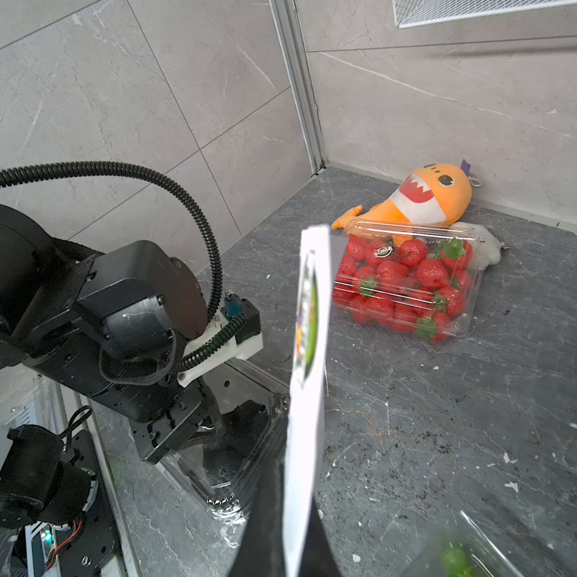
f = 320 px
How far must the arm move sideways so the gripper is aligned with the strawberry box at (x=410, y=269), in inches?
6.6 in right, more or less.
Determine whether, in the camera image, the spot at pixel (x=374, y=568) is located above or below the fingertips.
In the camera image, the spot at pixel (x=374, y=568) is below the fingertips.
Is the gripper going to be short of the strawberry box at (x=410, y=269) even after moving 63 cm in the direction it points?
Nope
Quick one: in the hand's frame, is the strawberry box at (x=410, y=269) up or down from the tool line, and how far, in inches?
Go 3.6 in down.
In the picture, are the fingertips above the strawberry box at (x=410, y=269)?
Nope.
